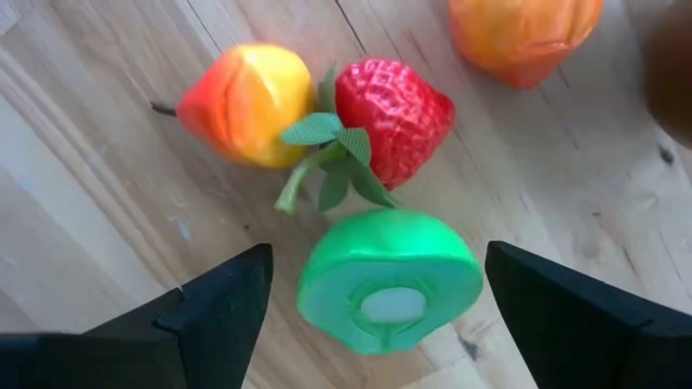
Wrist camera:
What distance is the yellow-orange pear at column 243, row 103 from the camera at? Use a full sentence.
Relative to the camera, the yellow-orange pear at column 243, row 103 sits at a depth of 7.5 centimetres.
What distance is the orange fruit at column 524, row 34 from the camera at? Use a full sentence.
Relative to the camera, the orange fruit at column 524, row 34 sits at a depth of 7.3 centimetres.
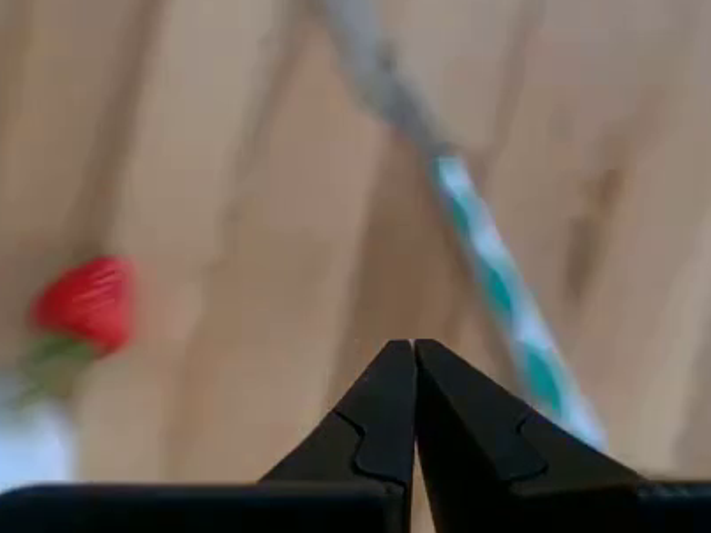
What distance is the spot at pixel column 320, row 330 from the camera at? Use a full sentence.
Relative to the camera, the spot at pixel column 320, row 330 sits at a depth of 21.2 centimetres.
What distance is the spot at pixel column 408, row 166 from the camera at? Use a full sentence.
Relative to the camera, the spot at pixel column 408, row 166 sits at a depth of 20.8 centimetres.
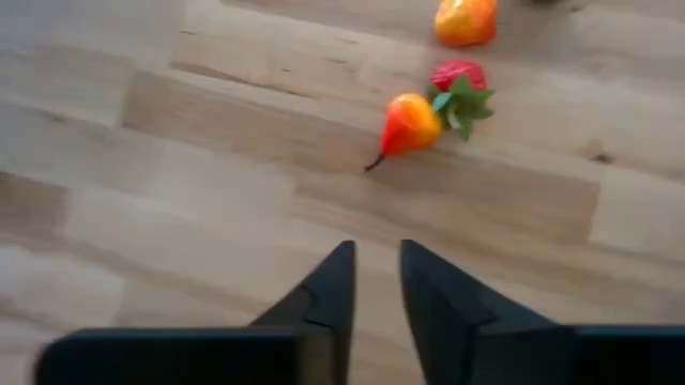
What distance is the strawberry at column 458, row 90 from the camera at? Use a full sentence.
Relative to the camera, the strawberry at column 458, row 90 sits at a depth of 17.2 centimetres.
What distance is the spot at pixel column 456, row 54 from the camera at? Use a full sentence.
Relative to the camera, the spot at pixel column 456, row 54 sits at a depth of 20.4 centimetres.
